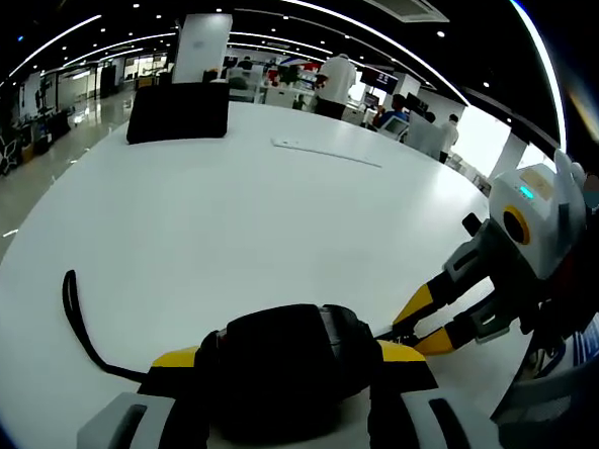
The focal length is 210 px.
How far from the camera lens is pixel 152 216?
19.7 cm

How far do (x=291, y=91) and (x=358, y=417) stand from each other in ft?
11.89

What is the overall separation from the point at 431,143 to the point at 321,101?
61.79 inches

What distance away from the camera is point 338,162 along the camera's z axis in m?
0.44

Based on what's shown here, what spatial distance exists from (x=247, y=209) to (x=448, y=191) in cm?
66.9

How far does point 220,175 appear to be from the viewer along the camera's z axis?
0.947ft

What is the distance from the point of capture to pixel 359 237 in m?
0.26

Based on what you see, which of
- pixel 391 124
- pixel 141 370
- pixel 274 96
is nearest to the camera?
pixel 141 370

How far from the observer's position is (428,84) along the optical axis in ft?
15.47

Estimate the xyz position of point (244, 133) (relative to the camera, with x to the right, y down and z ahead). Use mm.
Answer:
(-124, -209, 450)

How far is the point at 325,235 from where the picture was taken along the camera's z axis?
243 millimetres

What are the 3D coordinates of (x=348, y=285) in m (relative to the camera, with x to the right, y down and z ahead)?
(0.047, 0.058, 0.195)

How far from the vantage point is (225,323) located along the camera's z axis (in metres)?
0.14

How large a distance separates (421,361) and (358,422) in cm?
8.5

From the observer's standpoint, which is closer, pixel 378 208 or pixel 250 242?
pixel 250 242

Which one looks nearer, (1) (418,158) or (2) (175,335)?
(2) (175,335)

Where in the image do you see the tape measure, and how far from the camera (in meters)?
(288, 365), 0.061 meters

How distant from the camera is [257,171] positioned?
321mm
